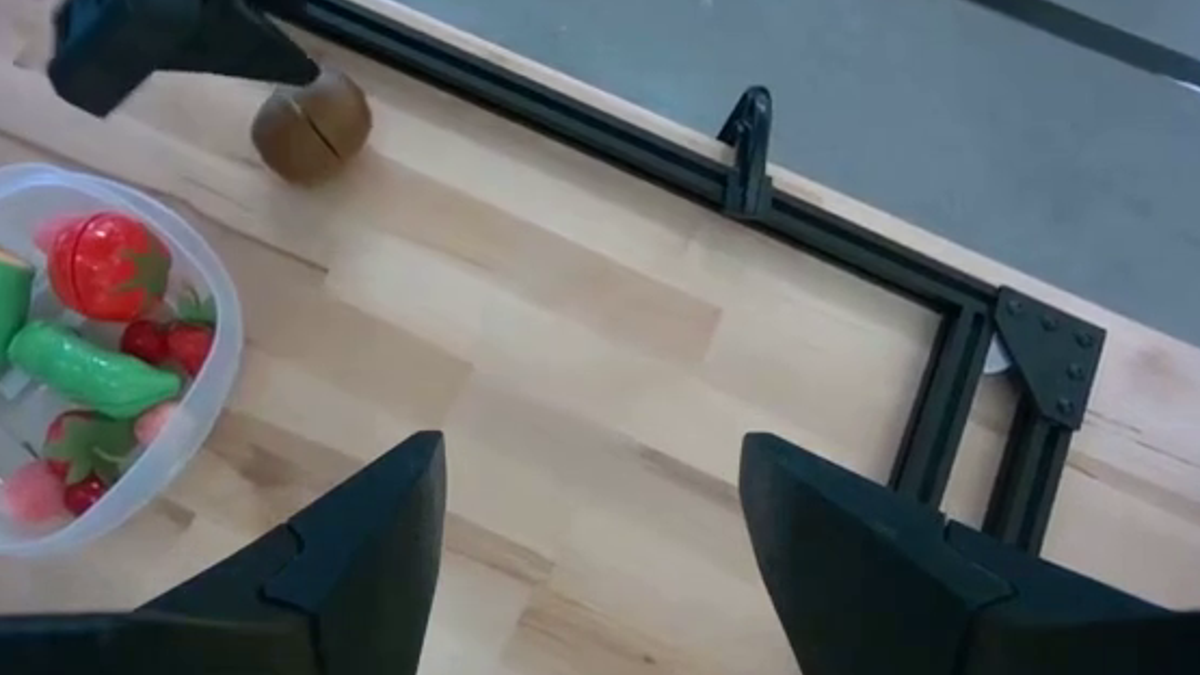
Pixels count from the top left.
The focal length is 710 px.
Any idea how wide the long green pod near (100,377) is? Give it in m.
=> 0.027 meters
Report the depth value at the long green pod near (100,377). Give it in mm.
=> 329 millimeters
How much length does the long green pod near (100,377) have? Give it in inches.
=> 3.0 inches
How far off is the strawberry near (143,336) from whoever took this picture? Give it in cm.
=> 35.1 centimeters
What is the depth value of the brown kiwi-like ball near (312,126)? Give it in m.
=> 0.370 meters
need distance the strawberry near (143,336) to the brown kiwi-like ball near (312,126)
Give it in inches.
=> 5.4 inches
